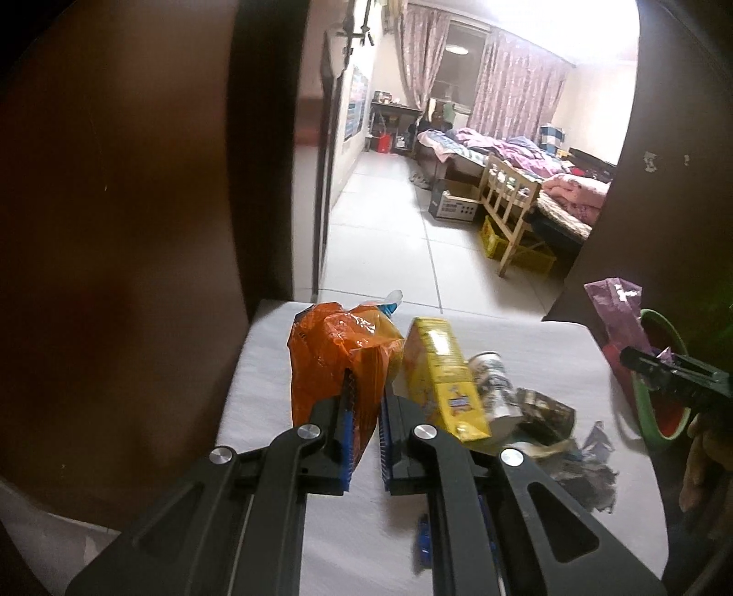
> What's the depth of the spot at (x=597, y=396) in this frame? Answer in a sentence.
The depth at the spot at (x=597, y=396) is 28.3 centimeters.
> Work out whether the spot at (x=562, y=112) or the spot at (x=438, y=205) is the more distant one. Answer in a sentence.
Measured from the camera, the farther of the spot at (x=562, y=112) and the spot at (x=438, y=205) is the spot at (x=562, y=112).
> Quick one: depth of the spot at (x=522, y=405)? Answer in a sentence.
The spot at (x=522, y=405) lies at roughly 24.5 centimeters from the camera.
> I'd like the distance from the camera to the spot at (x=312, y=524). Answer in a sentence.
From where the picture was taken, the spot at (x=312, y=524) is about 16.5 centimeters away.
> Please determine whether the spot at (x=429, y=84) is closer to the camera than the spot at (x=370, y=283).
No.
